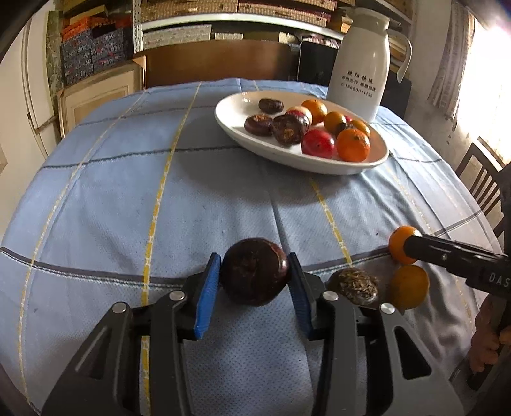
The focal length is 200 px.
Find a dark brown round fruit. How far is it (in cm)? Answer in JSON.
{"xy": [255, 271], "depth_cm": 10.7}
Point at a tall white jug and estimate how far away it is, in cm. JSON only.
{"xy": [362, 61], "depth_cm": 28.5}
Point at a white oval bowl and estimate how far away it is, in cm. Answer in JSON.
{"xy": [236, 112], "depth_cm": 28.3}
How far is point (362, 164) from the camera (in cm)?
17.3
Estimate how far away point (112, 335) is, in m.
0.047
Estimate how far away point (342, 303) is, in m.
0.071
